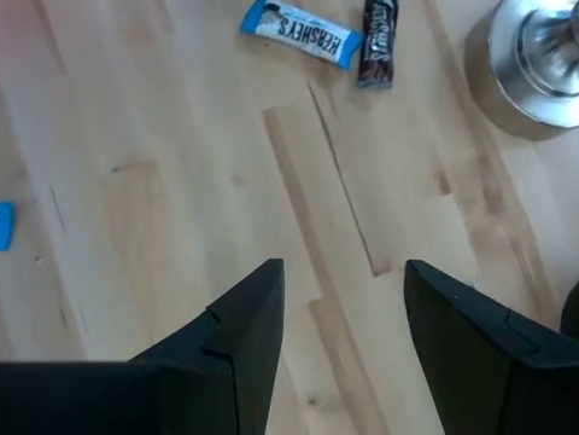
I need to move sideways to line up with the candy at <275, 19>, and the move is 0.043 m to the left.
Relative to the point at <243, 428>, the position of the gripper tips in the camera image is higher.
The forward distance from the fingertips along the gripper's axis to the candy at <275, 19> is 0.242 m.
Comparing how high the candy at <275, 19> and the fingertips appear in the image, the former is higher.
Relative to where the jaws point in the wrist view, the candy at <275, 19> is 0.090 m up.
